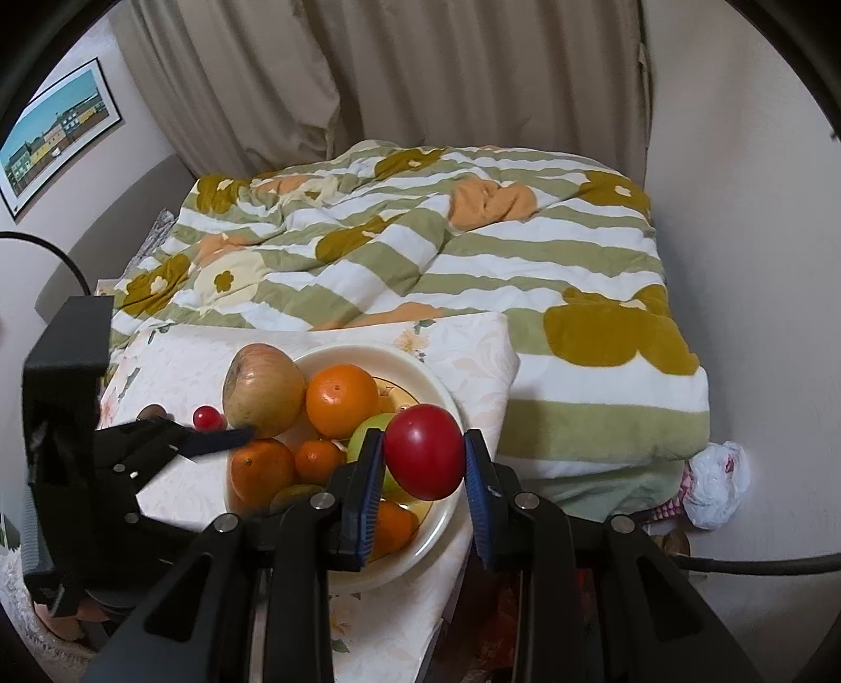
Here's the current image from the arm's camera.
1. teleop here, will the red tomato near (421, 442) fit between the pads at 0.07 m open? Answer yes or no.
yes
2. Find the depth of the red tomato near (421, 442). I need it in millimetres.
That's 105 mm.
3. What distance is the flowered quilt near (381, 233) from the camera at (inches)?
Roughly 25.3 in from the viewpoint.
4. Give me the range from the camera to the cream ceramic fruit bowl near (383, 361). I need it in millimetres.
The cream ceramic fruit bowl near (383, 361) sits about 262 mm away.
